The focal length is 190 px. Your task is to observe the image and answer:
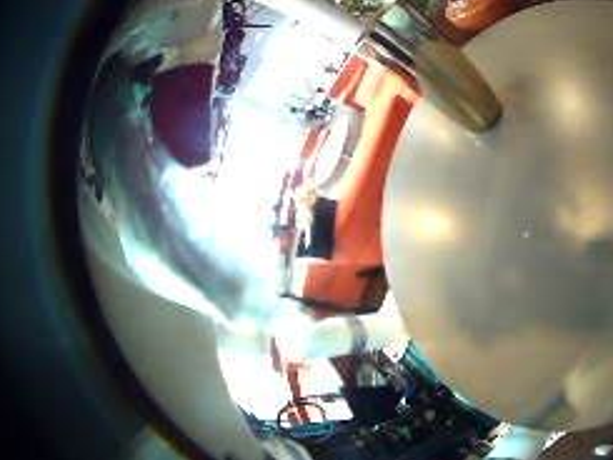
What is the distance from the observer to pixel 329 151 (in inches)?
90.92

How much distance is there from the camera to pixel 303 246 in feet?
4.454

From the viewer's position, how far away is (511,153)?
149 millimetres

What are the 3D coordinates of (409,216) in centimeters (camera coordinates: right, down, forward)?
(22.8, -2.5, 39.1)

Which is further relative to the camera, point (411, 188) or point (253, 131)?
point (253, 131)

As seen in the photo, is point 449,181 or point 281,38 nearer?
point 449,181

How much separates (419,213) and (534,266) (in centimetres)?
25.9

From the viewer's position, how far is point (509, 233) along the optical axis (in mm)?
163

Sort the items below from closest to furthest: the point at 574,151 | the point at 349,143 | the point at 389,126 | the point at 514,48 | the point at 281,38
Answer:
1. the point at 574,151
2. the point at 514,48
3. the point at 389,126
4. the point at 349,143
5. the point at 281,38

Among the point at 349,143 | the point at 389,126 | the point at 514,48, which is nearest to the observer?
the point at 514,48

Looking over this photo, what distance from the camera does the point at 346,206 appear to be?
1.056 metres

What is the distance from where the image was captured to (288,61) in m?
4.256

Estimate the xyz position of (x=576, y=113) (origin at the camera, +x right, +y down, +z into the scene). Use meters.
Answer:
(0.338, -0.144, 0.026)

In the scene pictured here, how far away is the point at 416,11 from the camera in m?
0.103

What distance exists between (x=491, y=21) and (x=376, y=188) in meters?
1.586

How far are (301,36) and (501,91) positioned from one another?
19.481ft

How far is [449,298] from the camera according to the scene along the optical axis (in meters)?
0.267

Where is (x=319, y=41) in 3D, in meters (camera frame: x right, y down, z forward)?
(-0.384, -4.848, 3.756)

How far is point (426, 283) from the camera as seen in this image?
0.322 m

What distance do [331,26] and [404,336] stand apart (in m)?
3.325

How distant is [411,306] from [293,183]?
16.151 feet

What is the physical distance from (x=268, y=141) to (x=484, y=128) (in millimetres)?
5721

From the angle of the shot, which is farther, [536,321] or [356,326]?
[356,326]
